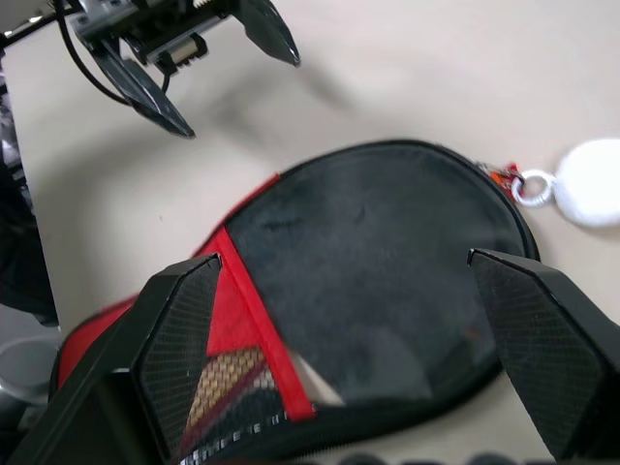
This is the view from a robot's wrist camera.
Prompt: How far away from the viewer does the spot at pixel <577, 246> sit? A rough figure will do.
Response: It's 21 cm away.

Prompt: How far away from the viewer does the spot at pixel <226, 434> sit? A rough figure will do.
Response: It's 18 cm away.

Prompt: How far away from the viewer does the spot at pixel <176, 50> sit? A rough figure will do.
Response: It's 23 cm away.

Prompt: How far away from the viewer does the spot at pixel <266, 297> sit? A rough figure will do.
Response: It's 22 cm away.

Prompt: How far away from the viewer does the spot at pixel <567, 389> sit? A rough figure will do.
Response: It's 7 cm away.

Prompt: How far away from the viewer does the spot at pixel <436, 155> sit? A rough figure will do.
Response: It's 25 cm away.

